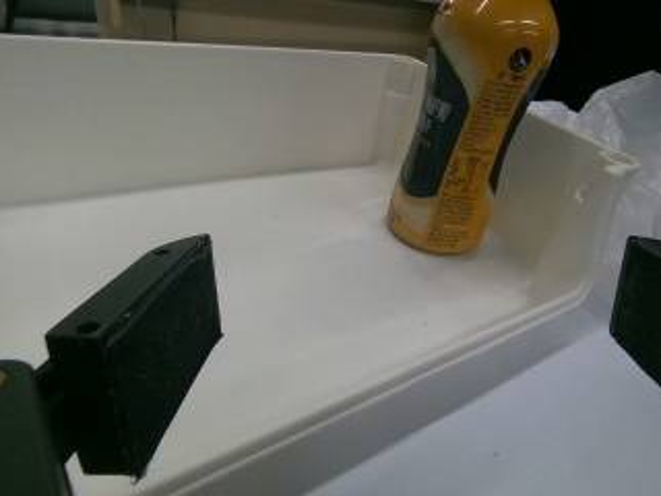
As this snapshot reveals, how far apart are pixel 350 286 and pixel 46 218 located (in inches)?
6.31

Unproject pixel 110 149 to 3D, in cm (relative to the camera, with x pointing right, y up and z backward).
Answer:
(-12.1, 5.4, -25.8)

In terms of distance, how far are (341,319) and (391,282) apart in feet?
0.131

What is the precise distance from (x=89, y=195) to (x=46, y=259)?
0.193 ft

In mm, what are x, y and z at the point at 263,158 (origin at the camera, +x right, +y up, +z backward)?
(-44, 60, -307)

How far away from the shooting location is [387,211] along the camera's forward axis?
11.53 inches

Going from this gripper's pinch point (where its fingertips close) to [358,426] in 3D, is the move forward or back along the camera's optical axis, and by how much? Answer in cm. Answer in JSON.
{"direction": "forward", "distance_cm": 5.4}

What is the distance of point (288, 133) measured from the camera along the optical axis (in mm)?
306

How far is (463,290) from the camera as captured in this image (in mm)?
235

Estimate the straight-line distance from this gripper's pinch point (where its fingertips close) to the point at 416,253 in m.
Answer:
0.149

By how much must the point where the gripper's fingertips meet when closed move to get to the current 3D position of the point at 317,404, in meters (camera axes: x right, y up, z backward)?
(-0.024, -0.052, -0.059)

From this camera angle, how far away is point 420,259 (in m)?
0.254

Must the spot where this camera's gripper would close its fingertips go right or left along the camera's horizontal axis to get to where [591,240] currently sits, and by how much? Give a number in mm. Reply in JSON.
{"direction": "right", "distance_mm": 105}

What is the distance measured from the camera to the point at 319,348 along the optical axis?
195mm

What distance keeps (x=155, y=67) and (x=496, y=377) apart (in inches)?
9.23

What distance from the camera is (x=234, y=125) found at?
0.286 m

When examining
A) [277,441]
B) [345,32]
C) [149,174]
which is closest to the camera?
[277,441]

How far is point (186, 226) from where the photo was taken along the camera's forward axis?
0.255 metres

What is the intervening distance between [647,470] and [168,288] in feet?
0.607

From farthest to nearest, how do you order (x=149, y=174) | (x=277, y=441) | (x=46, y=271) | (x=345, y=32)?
(x=345, y=32), (x=149, y=174), (x=46, y=271), (x=277, y=441)

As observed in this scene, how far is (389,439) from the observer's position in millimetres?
163

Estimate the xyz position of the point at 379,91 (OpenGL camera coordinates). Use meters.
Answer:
(0.036, 0.115, -0.328)

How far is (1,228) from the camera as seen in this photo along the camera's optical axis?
0.230 m

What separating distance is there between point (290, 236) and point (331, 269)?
0.036 m

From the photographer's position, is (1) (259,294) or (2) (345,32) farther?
(2) (345,32)

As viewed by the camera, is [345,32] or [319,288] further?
[345,32]

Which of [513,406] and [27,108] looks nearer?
[513,406]
